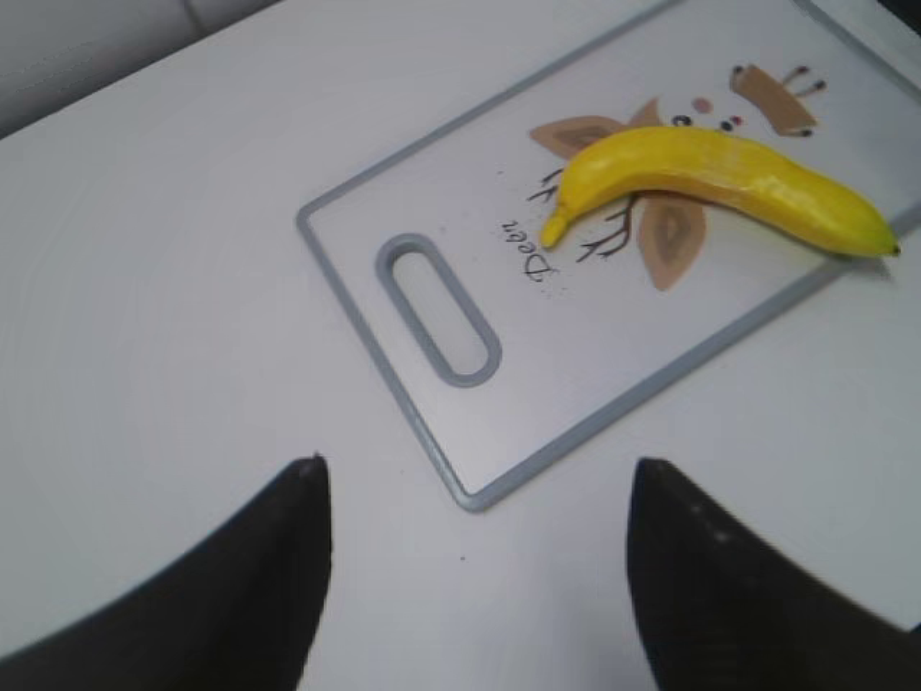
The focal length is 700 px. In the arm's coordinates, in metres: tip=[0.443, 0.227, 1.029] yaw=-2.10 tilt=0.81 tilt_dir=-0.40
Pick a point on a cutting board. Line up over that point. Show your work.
Cutting board: pixel (510, 346)
Spot straight below the gripper: (536, 611)
Offset right in the picture ≈ -0.010 m
Offset up in the picture ≈ 0.139 m
Picture right, in the arm's axes = (cos(yaw), sin(yaw)) = (cos(-2.10), sin(-2.10)) = (-0.505, -0.863)
Picture up, in the arm's axes = (-sin(yaw), cos(yaw)) = (0.863, -0.505)
Move = offset right * picture right + offset up * picture up = -0.010 * (-0.505, -0.863) + 0.139 * (0.863, -0.505) = (0.125, -0.062) m
Target = tip + move = (0.443, 0.227) + (0.125, -0.062) = (0.568, 0.165) m
Length of the move = sqrt(0.125^2 + (-0.062)^2) = 0.140 m
Already lined up (within 0.02 m)? 0.140 >= 0.02, so no
